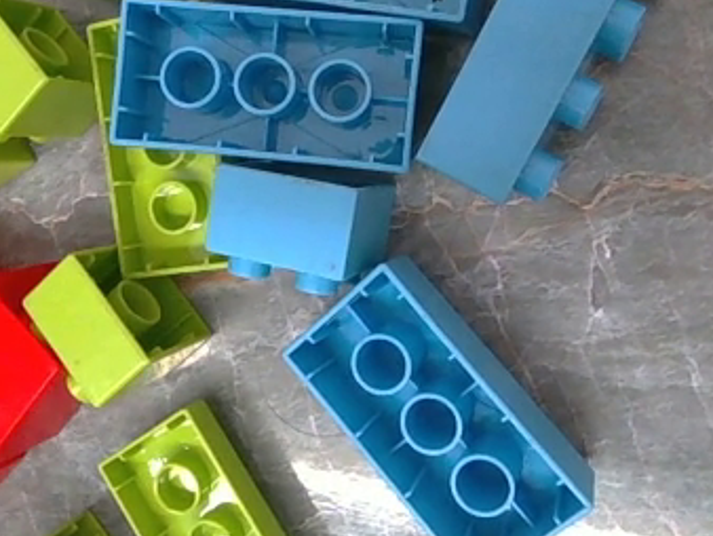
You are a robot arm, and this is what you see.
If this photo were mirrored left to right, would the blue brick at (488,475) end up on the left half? yes
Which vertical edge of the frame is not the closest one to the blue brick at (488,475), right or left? left
